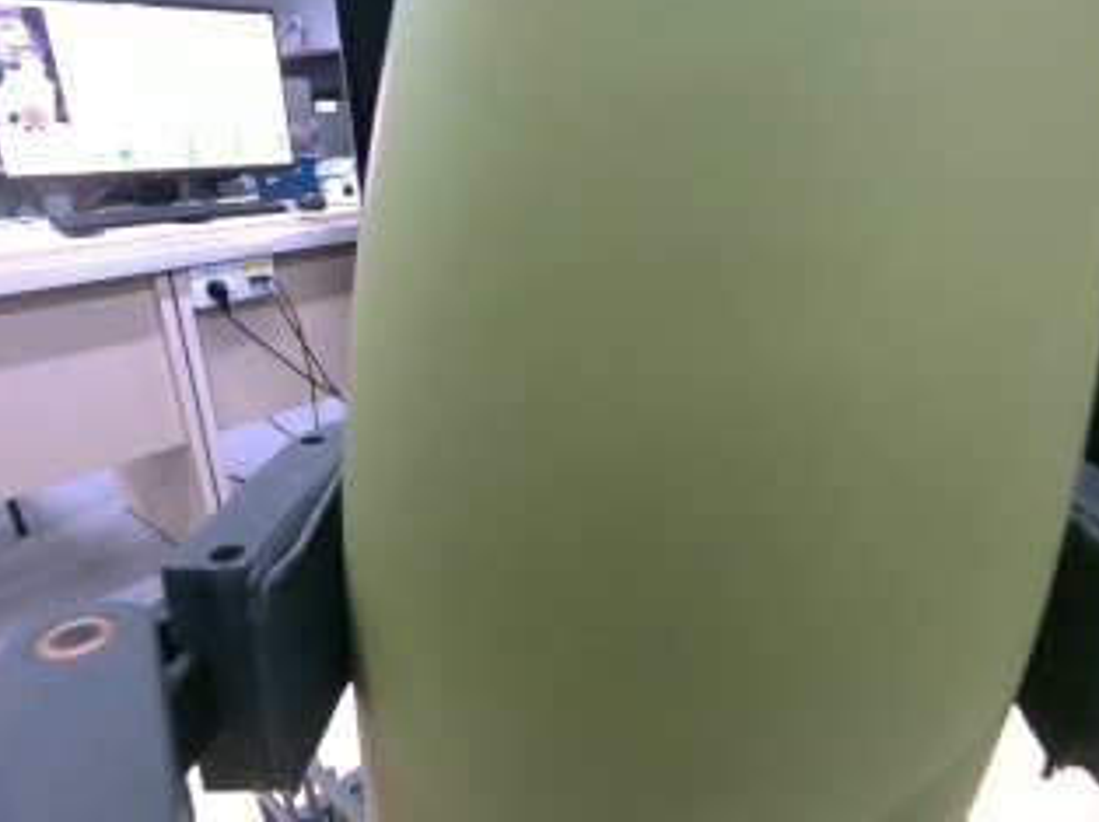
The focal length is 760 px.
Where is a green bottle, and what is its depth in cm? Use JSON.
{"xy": [729, 404], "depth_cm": 5.3}
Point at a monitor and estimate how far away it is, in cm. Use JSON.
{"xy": [117, 89], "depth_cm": 159.8}
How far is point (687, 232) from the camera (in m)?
0.051
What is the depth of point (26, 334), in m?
1.281
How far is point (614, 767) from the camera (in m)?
0.064
